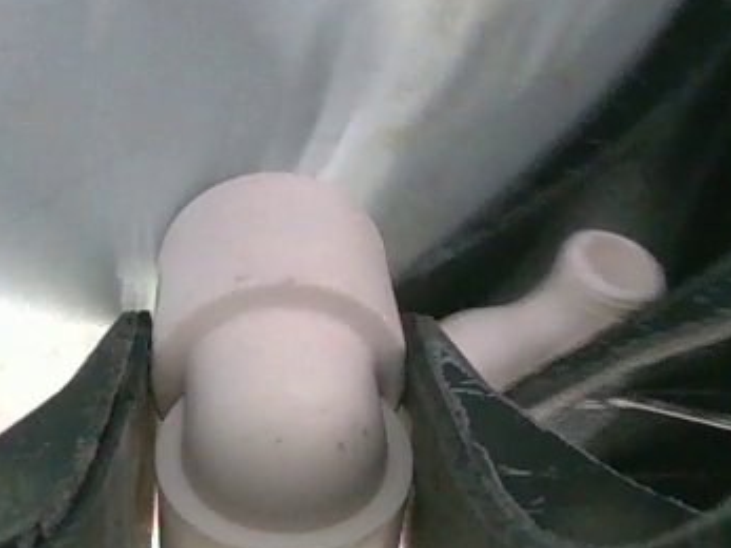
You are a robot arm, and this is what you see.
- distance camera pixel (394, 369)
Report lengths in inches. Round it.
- 5 inches
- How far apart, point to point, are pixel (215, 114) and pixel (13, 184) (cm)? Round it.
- 3 centimetres
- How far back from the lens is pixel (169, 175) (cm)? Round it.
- 14 centimetres
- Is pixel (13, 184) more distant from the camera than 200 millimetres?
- no
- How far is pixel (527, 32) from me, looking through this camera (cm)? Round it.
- 18 centimetres
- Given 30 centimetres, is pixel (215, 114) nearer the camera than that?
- yes
